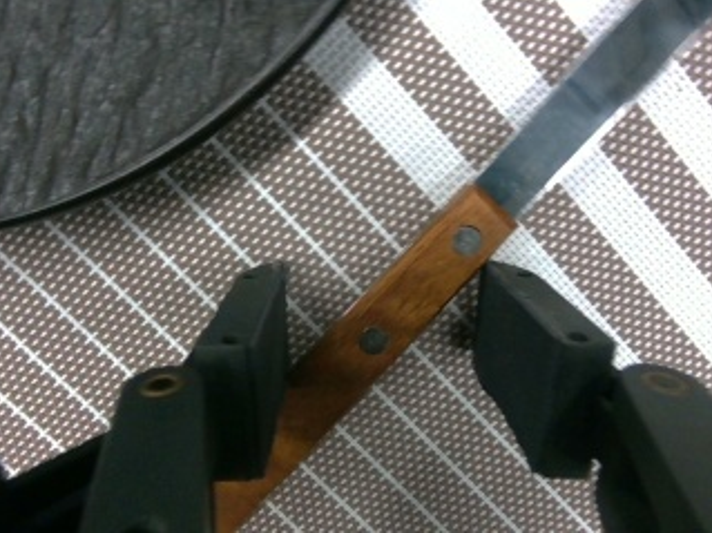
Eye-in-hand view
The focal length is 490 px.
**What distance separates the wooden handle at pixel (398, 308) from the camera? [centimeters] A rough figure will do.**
10 centimeters.

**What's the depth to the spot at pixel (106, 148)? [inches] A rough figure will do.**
4 inches.

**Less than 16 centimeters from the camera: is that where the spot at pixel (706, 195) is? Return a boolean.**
True

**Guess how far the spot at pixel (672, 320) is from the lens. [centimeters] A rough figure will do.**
12 centimeters.

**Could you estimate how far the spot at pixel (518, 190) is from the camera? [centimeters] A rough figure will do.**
11 centimeters.

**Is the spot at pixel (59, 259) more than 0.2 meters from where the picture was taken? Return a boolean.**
False

